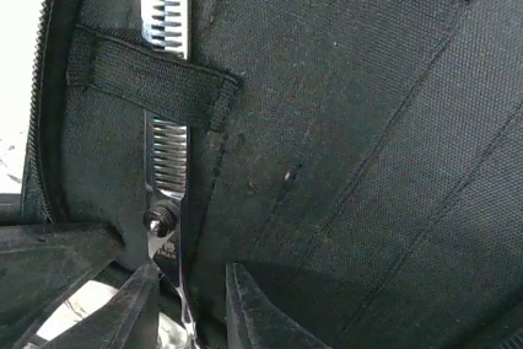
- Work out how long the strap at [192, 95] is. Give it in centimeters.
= 4.5
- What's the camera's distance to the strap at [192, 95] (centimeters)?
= 12.5
